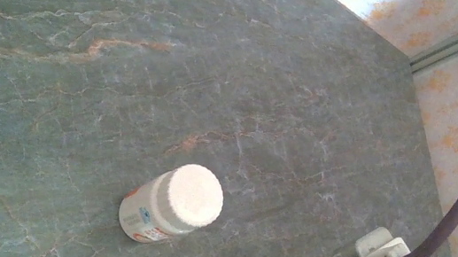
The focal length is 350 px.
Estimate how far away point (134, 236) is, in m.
0.259
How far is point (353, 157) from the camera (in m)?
0.515
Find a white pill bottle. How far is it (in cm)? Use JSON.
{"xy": [180, 202], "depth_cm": 21.4}
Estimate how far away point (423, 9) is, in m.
0.669
